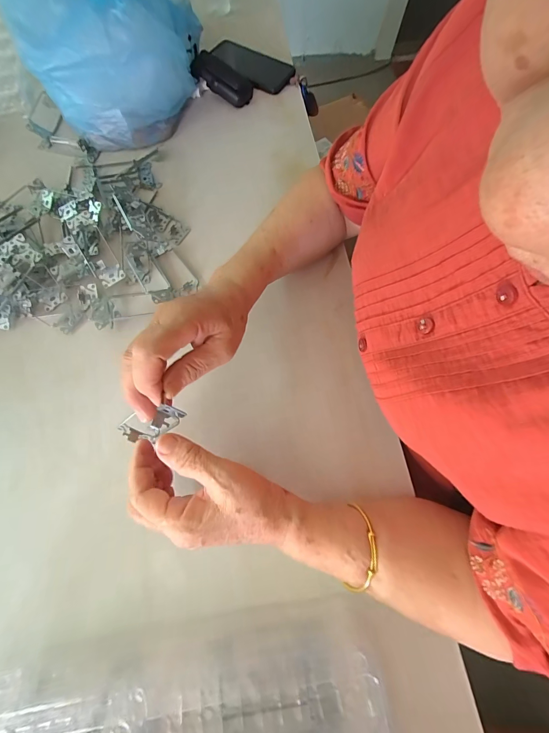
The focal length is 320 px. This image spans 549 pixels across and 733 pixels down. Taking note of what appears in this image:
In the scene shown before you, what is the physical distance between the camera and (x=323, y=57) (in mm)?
1504

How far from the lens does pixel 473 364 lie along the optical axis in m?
0.218

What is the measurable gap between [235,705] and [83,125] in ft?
2.295

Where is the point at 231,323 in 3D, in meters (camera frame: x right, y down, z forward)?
(-0.040, -0.042, 0.287)

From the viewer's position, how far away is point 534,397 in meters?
0.189

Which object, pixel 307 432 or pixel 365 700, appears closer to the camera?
pixel 365 700

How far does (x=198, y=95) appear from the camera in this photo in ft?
1.688

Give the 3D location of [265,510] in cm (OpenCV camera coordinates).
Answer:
(-0.8, 11.1, 27.0)

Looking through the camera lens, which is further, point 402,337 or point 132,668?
point 132,668

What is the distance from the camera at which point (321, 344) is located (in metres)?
0.392

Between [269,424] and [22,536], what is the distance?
0.893 feet

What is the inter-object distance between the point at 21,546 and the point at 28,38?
0.629 metres

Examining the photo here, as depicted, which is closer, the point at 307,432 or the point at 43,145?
the point at 307,432

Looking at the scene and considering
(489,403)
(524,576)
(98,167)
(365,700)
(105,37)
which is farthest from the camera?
(98,167)

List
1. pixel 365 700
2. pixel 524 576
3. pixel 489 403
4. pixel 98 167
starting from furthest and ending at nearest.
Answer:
pixel 98 167
pixel 365 700
pixel 524 576
pixel 489 403

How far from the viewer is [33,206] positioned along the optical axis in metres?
0.415

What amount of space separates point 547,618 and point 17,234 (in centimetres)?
62.8

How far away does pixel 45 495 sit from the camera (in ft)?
1.139

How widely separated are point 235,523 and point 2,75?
75.8 centimetres

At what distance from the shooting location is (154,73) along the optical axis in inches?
16.69

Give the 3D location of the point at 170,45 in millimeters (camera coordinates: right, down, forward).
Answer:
(-157, -485, 422)

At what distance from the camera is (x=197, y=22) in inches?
18.54

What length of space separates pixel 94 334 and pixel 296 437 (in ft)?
0.911
